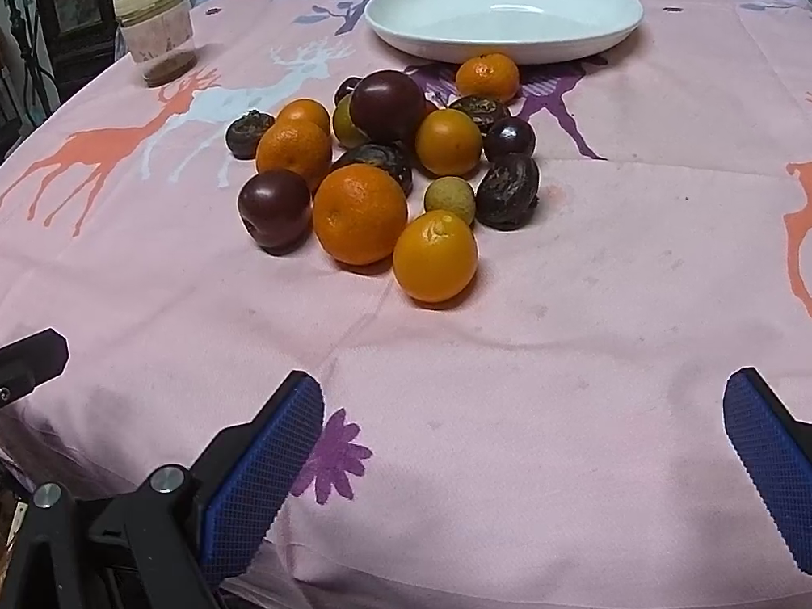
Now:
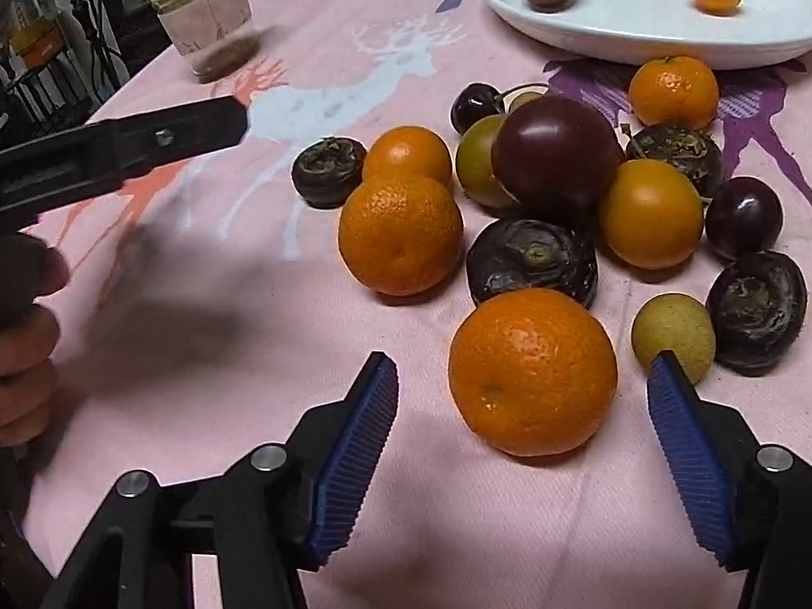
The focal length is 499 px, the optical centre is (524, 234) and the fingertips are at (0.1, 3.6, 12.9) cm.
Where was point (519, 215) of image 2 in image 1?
[365, 143]
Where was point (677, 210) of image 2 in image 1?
[458, 134]
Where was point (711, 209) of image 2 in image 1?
[486, 138]
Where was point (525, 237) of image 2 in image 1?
[367, 153]
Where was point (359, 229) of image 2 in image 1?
[267, 149]
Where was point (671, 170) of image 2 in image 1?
[461, 115]
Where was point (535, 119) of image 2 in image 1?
[374, 82]
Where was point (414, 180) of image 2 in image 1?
[303, 123]
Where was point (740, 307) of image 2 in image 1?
[492, 183]
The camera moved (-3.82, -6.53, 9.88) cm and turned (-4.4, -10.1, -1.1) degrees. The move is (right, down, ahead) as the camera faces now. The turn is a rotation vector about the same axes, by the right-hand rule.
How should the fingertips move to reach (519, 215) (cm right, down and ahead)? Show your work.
In image 1: (365, 143)
Lens distortion: small
Corrected for the turn = (365, 143) rotated by (4.4, 10.1, 1.1) degrees = (458, 105)
Parallax in y = 105 - 215 = -110 px
Pixels from centre = 105 - 234 = -129 px
Depth = (focal length × move down - pixels from centre × move ahead) / parallax = (499 × (-6.53) - (-129) × 9.88) / (-110) = (-3258.47 - (-1274.52)) / (-110) = -1983.95 / (-110) = 18.0 cm
Right of the camera = (x - centre x) × depth / focal length = (519 - 524) × 18.0 / 499 = -0.2 cm
Down from the camera = (y - centre y) × depth / focal length = (215 - 234) × 18.0 / 499 = -0.7 cm
From the fingertips = (right, down, depth) - fingertips = (-0.2, -0.7, 18.0) - (0.1, 3.6, 12.9) = (-0.3, -4.3, 5.1) cm
Between the fingers? no
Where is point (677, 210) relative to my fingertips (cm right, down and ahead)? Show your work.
In image 1: (458, 134)
Lens distortion: small
Corrected for the turn = (458, 134) rotated by (4.4, 10.1, 1.1) degrees = (548, 94)
Parallax in x = 548 - 677 = -129 px
Pixels from centre = 548 - 524 = 24 px
Depth = (focal length × move right - pixels from centre × move ahead) / parallax = (499 × (-3.82) - 24 × 9.88) / (-129) = (-1906.18 - 237.12) / (-129) = -2143.3 / (-129) = 16.6 cm
Right of the camera ≈ 5.3 cm
Down from the camera ≈ -0.8 cm
From the fingertips = (right, down, depth) - fingertips = (5.3, -0.8, 16.6) - (0.1, 3.6, 12.9) = (5.2, -4.4, 3.7) cm
Between the fingers? no
